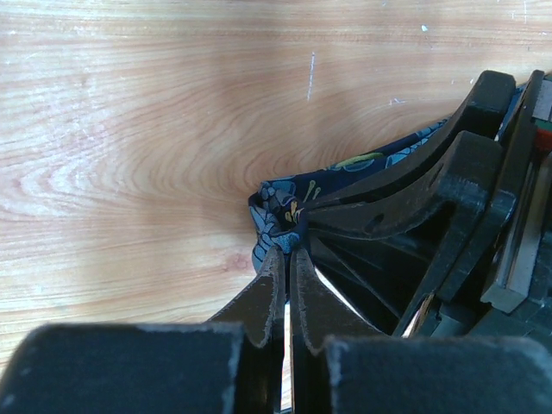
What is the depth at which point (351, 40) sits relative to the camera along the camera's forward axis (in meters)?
0.187

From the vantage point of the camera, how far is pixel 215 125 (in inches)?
7.04

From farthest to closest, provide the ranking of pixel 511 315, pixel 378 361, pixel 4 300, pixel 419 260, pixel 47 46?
pixel 4 300, pixel 47 46, pixel 419 260, pixel 511 315, pixel 378 361

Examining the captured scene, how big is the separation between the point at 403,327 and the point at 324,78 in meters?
0.124

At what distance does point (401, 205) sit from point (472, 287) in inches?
1.27

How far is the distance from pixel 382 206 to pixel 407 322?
0.045m

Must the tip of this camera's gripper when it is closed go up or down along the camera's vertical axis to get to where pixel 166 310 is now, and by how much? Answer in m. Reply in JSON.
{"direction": "down", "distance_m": 0.036}

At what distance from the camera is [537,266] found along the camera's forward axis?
7.7 centimetres

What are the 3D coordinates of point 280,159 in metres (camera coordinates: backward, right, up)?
(-0.195, 0.003, 0.025)

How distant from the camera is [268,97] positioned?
18.3 centimetres

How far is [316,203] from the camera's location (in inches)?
6.62

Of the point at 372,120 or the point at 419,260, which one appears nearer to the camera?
the point at 419,260

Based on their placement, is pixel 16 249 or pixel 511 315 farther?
pixel 16 249

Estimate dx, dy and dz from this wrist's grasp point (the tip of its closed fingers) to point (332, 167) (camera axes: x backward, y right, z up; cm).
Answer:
(-5.0, 2.5, 4.0)

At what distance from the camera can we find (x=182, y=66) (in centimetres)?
16.7

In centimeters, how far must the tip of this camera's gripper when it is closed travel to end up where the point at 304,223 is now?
1.8

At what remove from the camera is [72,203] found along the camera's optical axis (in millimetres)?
169

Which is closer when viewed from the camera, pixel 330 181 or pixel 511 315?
pixel 511 315

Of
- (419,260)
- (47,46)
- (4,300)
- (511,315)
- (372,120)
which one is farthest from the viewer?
(372,120)

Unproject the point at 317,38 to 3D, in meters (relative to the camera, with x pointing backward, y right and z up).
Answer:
(-0.182, 0.021, 0.083)

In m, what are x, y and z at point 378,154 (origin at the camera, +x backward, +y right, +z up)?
(-0.204, 0.057, 0.029)

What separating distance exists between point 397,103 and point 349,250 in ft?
0.332

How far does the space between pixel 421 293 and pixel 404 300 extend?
0.080ft

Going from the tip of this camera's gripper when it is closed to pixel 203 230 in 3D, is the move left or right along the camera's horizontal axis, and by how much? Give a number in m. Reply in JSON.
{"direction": "left", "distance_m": 0.042}

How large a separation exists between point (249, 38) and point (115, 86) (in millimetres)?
63

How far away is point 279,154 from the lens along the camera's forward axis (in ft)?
0.636

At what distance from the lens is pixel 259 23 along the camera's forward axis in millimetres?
171
